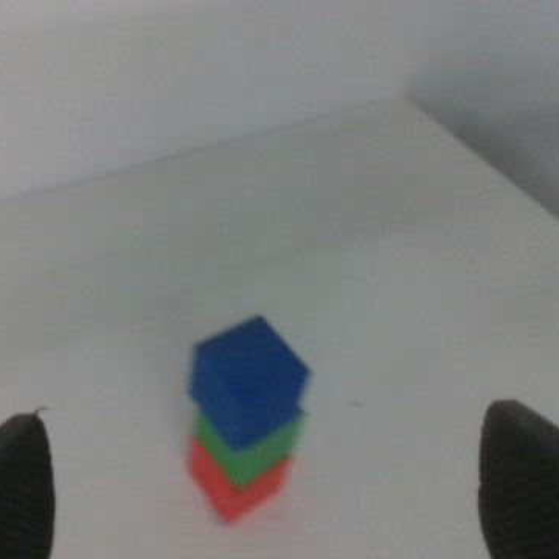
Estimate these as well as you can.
From the wrist cam's point of view, where is the small matte bright-green cube at <244, 463> relative to the gripper's aim, horizontally and vertically? I need it in millimeters. Reply in plain English.
Answer:
3 mm left and 198 mm down in the gripper frame.
From the fingertips, how far forward (along the gripper axis) is the small matte bright-green cube at <244, 463>? I need it in millimeters. Reply in plain English.
Answer:
Roughly 265 mm ahead of the tips.
Determine if the end effector, advanced 200 mm along its pointing direction, would still be short of the blue cube at <250, 373>. Answer yes or no.
Answer:
Yes
